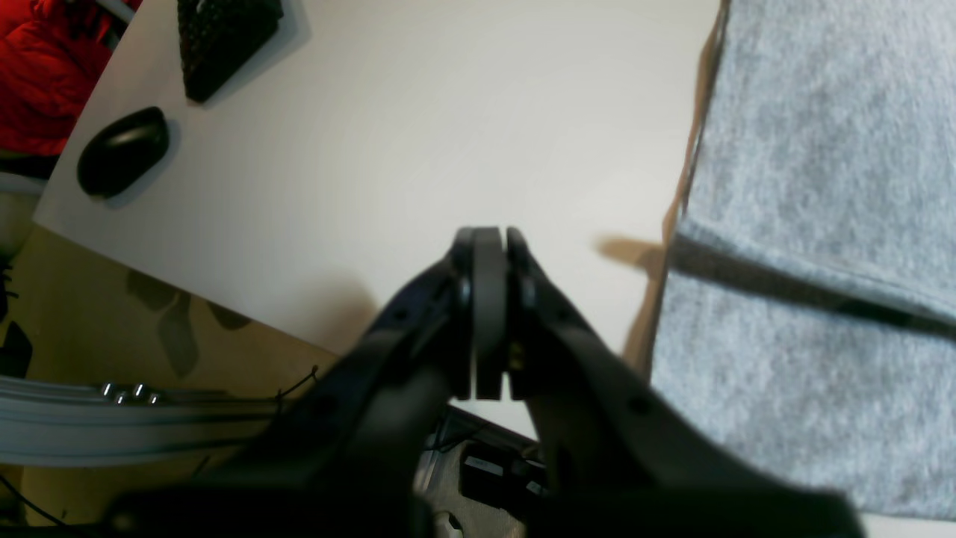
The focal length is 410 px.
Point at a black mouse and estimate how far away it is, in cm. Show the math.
Location: (123, 149)
Endpoints: (104, 128), (142, 174)
Size in the image = √((142 - 104)² + (174 - 128)²) = 60 px
Physical size ≈ 6.5 cm
Distance = focal length × physical size / size in the image = 410 × 6.5 / 60 = 44.4 cm
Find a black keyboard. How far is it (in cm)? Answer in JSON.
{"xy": [224, 37], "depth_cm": 37.6}
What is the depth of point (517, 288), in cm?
9.9
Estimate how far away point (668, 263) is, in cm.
18.9
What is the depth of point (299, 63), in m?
0.366
